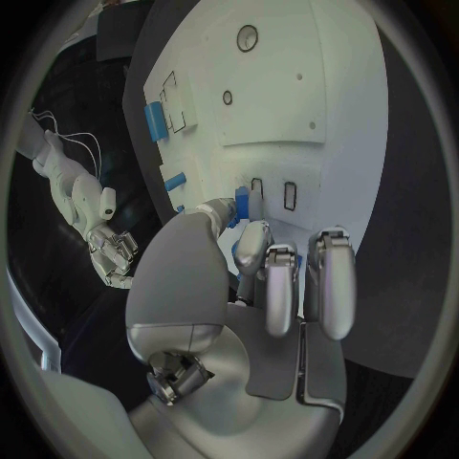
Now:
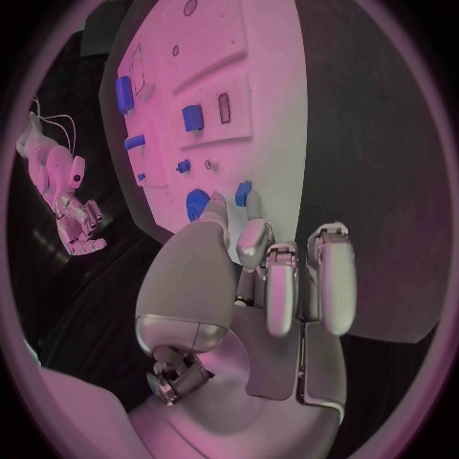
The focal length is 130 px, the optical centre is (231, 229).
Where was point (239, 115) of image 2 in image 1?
[304, 207]
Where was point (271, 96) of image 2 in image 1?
[338, 198]
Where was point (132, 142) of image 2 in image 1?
[172, 183]
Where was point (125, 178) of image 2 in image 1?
[157, 193]
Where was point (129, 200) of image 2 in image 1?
[160, 211]
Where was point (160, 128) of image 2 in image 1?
[204, 172]
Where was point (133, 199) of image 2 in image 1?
[165, 213]
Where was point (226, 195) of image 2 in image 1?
hidden
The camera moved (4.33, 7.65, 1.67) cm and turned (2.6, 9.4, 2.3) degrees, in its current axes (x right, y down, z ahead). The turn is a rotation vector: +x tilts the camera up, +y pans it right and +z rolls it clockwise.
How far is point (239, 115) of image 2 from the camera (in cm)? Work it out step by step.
Match in image 1: (304, 207)
Lens distortion: too large to triangulate
Depth by eye ~ 11.0 cm
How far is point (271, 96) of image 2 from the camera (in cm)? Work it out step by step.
Match in image 1: (338, 198)
Lens distortion: too large to triangulate
Depth by eye ~ 9.2 cm
